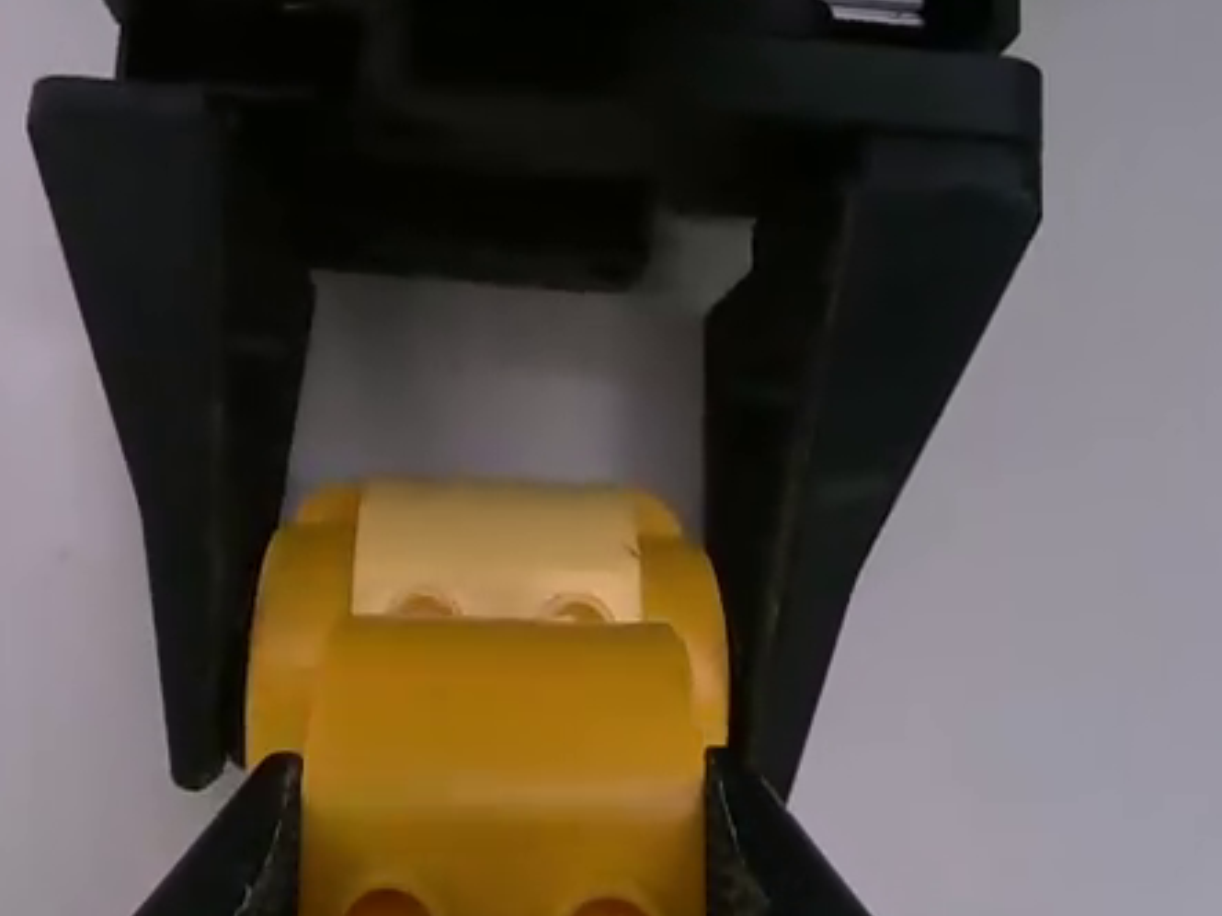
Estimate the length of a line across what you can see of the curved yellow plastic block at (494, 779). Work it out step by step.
Actual span ≈ 3.3 cm
Edge pixels: (302, 779), (707, 779)
Span in the image = 707 − 302 = 405 px
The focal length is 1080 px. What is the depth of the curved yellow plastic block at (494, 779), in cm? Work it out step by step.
Depth = focal length × actual span ÷ span in the image = 1080 × 3.3 ÷ 405 = 8.8 cm
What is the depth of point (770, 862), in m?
0.072
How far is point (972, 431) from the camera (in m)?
0.171
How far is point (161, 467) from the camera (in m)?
0.118
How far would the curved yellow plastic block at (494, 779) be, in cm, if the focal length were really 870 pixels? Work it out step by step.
Depth = focal length × actual span ÷ span in the image = 870 × 3.3 ÷ 405 = 7.1 cm
